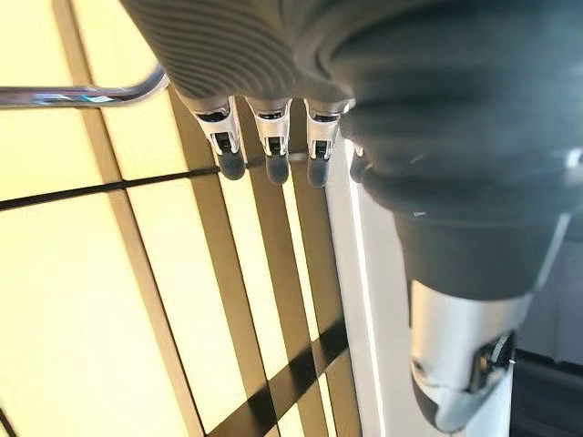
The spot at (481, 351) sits 0.081 m from the camera.
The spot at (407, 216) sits 0.070 m from the camera.
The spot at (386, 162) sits 0.067 m from the camera.
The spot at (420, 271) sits 0.077 m from the camera.
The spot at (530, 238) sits 0.062 m from the camera.
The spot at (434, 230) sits 0.068 m from the camera.
